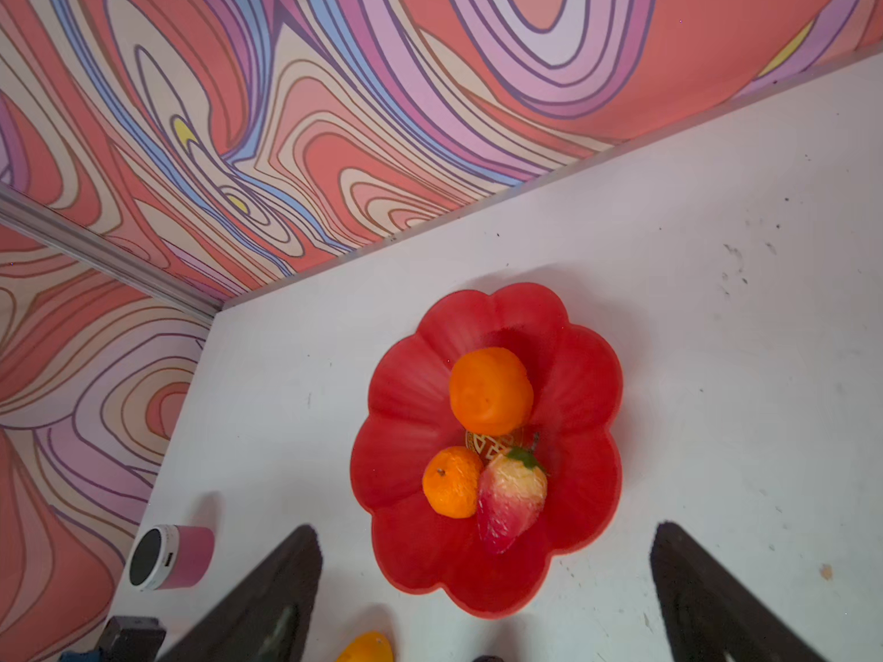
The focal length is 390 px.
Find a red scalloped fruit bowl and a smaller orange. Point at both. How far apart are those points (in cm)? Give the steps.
Red scalloped fruit bowl: at (431, 554), depth ≈ 31.9 cm
Smaller orange: at (450, 480), depth ≈ 32.6 cm
Difference in the image plane ≈ 5.6 cm
Depth difference = 32.6 - 31.9 = 0.7 cm
Distance = √(difference in the image plane² + depth difference²) = √(5.6² + 0.7²) = 5.6 cm
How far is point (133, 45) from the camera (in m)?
0.407
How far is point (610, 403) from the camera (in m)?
0.287
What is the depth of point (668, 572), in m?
0.087
